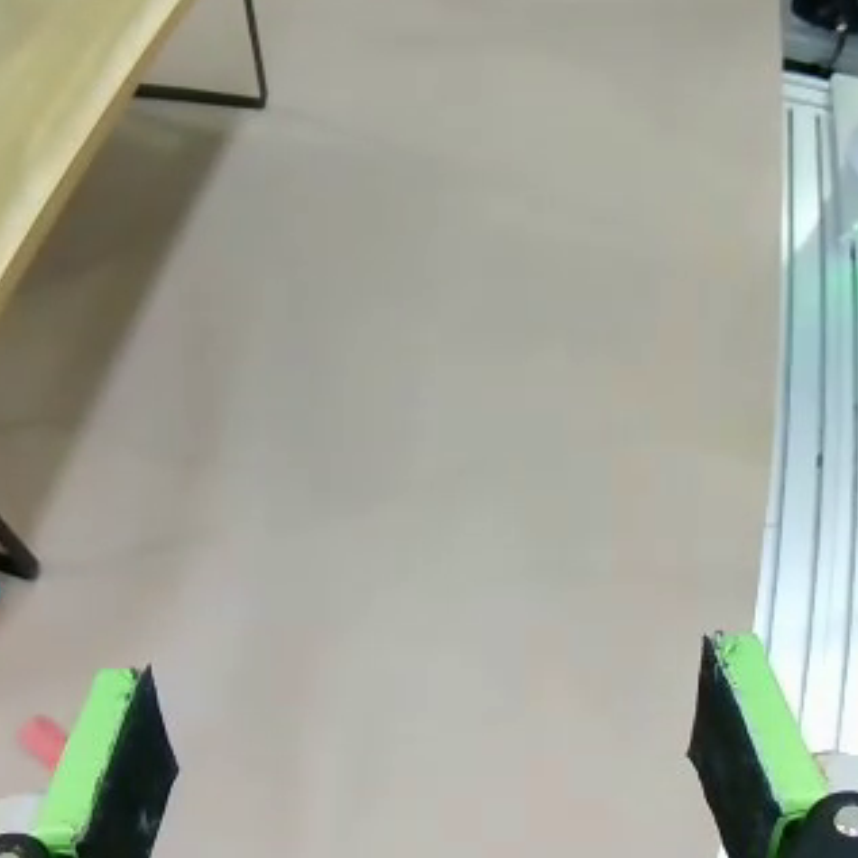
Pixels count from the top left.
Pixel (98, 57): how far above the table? 162 millimetres
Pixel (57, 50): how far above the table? 161 millimetres
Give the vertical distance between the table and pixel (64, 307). 0 millimetres
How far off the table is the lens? 497 millimetres
